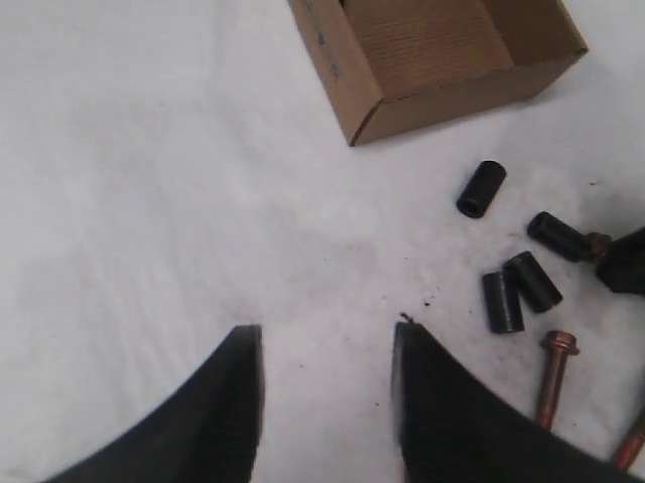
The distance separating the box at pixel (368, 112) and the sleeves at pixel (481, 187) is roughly 9cm.
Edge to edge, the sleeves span 2cm.
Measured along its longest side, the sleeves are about 4cm.
